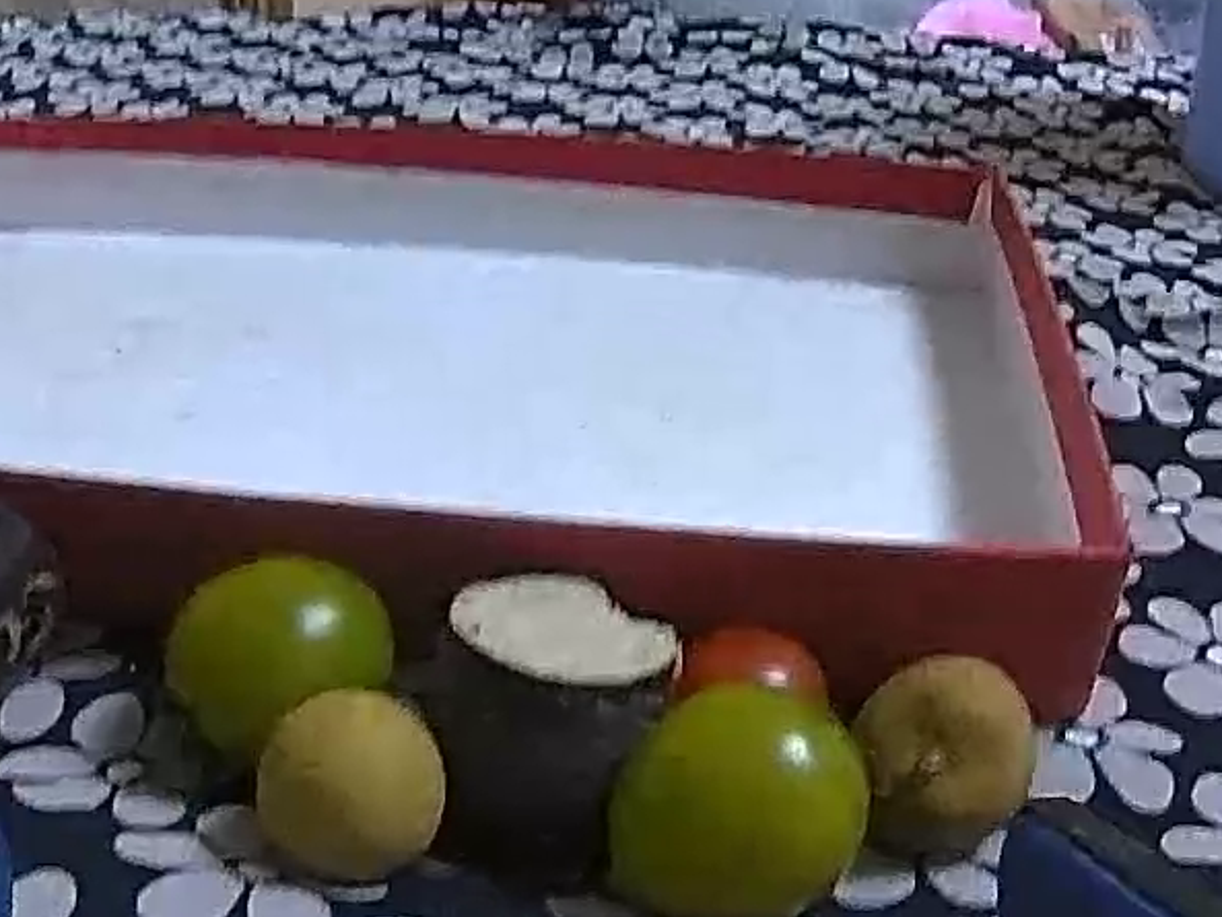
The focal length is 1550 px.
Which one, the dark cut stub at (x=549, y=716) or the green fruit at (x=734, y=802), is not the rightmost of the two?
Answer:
the dark cut stub
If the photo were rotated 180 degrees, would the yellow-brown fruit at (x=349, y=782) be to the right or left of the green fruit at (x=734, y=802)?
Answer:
right
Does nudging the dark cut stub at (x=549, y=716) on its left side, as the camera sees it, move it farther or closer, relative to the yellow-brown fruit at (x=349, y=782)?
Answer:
farther
